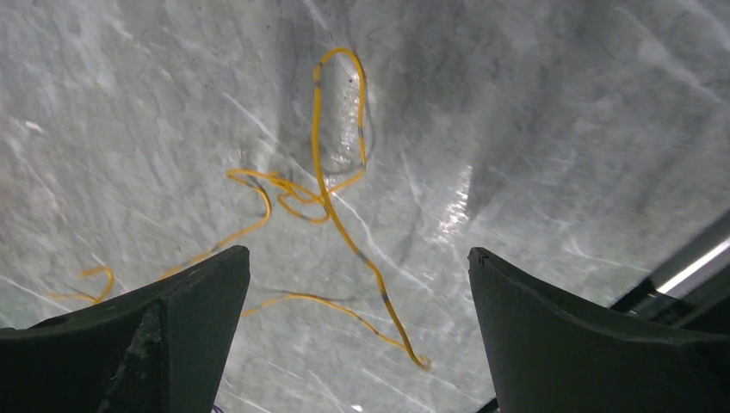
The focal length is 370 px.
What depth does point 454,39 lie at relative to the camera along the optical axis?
4.65 inches

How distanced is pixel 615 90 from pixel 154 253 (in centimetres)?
22.9

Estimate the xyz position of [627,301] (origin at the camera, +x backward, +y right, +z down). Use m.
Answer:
(-0.174, 0.120, 0.045)

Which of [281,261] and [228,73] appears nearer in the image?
[228,73]

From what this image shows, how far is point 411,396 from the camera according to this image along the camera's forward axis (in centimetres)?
25.9

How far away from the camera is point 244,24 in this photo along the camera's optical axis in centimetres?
12.6

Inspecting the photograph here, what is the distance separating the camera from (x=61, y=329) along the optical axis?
0.063 metres

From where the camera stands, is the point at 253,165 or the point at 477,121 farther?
the point at 253,165

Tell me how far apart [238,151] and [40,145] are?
0.330ft

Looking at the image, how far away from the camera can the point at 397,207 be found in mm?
162

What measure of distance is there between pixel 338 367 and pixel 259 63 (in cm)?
20.1

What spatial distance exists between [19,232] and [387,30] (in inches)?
9.65

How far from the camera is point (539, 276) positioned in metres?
0.173

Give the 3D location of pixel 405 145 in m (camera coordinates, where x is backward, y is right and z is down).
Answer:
(-0.144, 0.013, -0.023)

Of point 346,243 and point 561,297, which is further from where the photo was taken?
point 346,243

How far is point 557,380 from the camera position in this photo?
0.077 meters

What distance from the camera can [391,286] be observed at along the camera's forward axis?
194mm

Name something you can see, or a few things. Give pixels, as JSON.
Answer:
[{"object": "loose orange-yellow wire", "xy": [328, 200]}]
